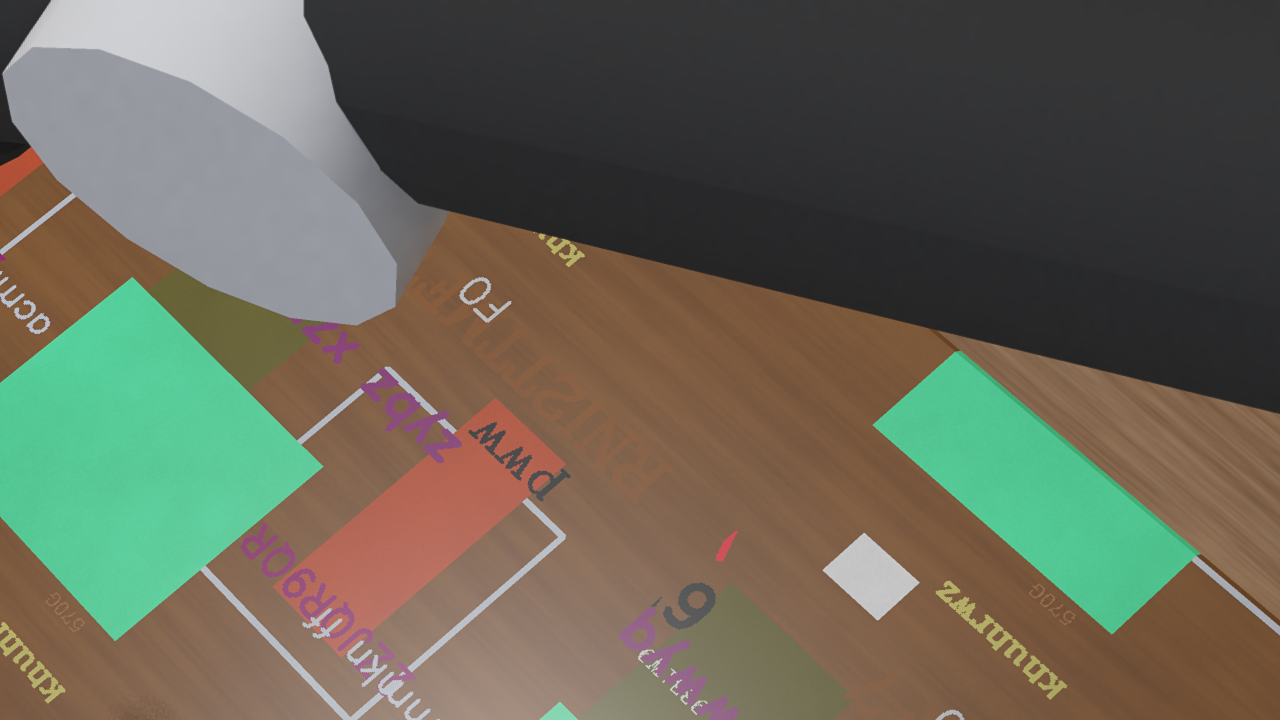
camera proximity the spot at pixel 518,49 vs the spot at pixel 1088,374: the spot at pixel 518,49
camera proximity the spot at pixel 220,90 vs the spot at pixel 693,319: the spot at pixel 220,90
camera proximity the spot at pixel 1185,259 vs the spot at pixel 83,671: the spot at pixel 1185,259
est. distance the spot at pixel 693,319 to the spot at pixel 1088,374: 799 millimetres
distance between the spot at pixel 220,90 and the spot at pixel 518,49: 53 millimetres
